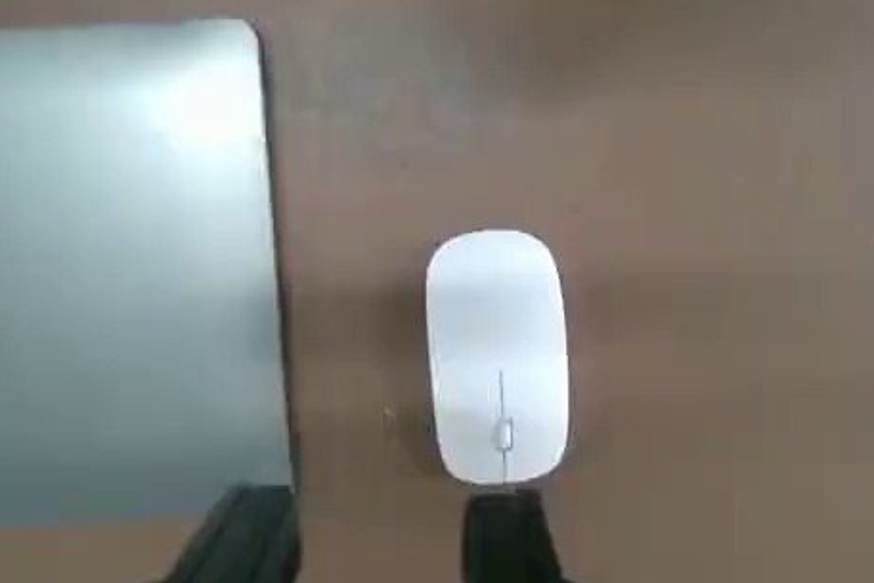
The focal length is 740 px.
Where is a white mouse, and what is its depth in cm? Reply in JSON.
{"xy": [496, 322], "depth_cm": 31.7}
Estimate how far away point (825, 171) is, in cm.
32.4
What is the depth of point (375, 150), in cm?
31.7
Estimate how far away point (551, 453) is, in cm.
32.8
